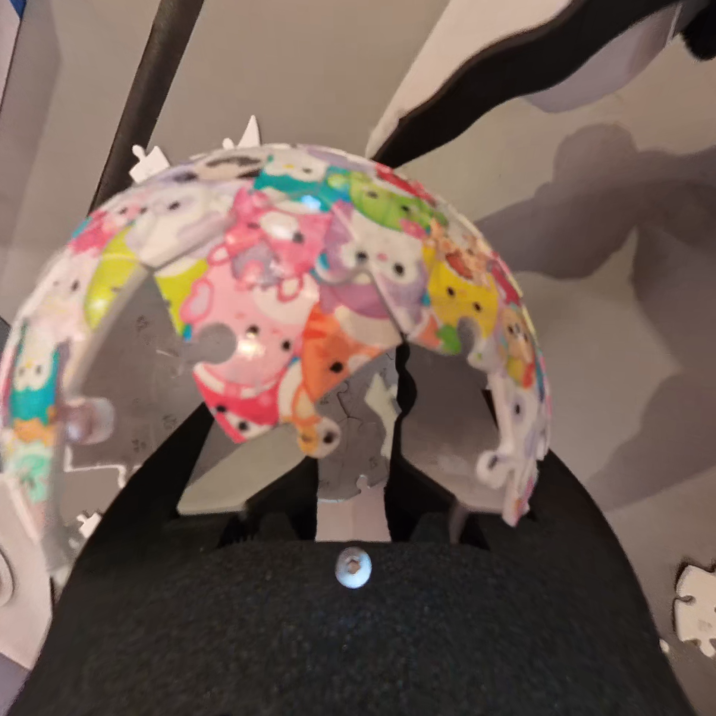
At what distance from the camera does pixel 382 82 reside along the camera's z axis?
5.43 inches

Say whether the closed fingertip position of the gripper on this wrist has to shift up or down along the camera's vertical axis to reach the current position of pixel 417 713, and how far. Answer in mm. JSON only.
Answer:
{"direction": "down", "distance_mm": 52}

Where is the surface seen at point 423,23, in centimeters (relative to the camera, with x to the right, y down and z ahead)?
(2.8, -14.4, 13.0)

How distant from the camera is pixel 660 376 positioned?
0.131 m

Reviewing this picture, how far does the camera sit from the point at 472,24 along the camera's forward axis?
0.053 m

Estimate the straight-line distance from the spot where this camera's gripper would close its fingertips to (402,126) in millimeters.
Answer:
88

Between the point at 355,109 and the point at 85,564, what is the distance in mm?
185

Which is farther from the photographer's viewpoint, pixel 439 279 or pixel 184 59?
pixel 184 59

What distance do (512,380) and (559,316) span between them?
4.44 inches

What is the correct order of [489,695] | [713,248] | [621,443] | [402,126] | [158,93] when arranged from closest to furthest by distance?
[489,695]
[402,126]
[713,248]
[621,443]
[158,93]

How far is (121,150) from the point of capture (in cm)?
17.8

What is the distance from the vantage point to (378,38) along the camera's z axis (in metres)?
0.135

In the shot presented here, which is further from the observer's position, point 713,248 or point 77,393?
point 713,248

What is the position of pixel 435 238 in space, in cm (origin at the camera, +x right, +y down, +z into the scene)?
(1.2, -1.9, 4.8)

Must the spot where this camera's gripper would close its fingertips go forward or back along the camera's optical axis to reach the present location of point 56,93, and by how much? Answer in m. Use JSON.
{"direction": "forward", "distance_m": 0.039}

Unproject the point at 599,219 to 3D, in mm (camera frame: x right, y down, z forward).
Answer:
(102, -58, 127)

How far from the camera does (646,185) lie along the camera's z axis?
0.121 metres

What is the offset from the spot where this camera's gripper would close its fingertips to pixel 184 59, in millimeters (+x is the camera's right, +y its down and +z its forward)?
(-90, -148, 16)

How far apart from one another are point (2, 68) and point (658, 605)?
0.475 meters

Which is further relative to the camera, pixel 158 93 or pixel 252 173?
pixel 158 93

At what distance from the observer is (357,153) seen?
14.6 cm

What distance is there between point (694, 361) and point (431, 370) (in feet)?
0.396

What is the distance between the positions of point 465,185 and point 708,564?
0.682 ft

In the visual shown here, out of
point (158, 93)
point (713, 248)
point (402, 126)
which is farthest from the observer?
point (158, 93)

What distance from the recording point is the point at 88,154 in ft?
0.605

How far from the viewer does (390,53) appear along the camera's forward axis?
0.135 metres

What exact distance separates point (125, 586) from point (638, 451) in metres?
0.190
